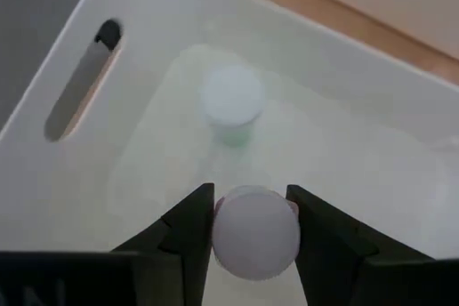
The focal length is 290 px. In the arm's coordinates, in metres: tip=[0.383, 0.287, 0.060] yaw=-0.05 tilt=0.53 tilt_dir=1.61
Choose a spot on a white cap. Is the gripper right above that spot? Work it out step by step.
White cap: at (255, 232)
Where the gripper would land: (251, 199)
Offset right in the picture ≈ 0.000 m
Offset up in the picture ≈ -0.010 m
Picture right, in the arm's axes = (cos(yaw), sin(yaw)) = (cos(-0.05), sin(-0.05)) = (0.999, -0.050)
Picture up, in the arm's axes = (-sin(yaw), cos(yaw)) = (0.050, 0.999)
Move = offset right × picture right + offset up × picture up = 0.000 × (0.999, -0.050) + (-0.010) × (0.050, 0.999) = (-0.001, -0.010) m
Goal = tip + move = (0.383, 0.287) + (-0.001, -0.010) = (0.382, 0.277) m
Distance to move = √((-0.001)² + (-0.010)²) = 0.010 m
Lined up (within 0.02 m)? 0.010 < 0.02, so yes
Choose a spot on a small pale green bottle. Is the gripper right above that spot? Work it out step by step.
Small pale green bottle: at (233, 98)
Where the gripper would land: (251, 199)
Offset right in the picture ≈ -0.006 m
Offset up in the picture ≈ 0.039 m
Picture right, in the arm's axes = (cos(yaw), sin(yaw)) = (cos(-0.05), sin(-0.05)) = (0.999, -0.050)
Picture up, in the arm's axes = (-sin(yaw), cos(yaw)) = (0.050, 0.999)
Move = offset right × picture right + offset up × picture up = -0.006 × (0.999, -0.050) + 0.039 × (0.050, 0.999) = (-0.004, 0.039) m
Goal = tip + move = (0.383, 0.287) + (-0.004, 0.039) = (0.379, 0.326) m
Distance to move = √((-0.004)² + 0.039²) = 0.039 m
Lined up (within 0.02 m)? 0.039 ≥ 0.02, so no
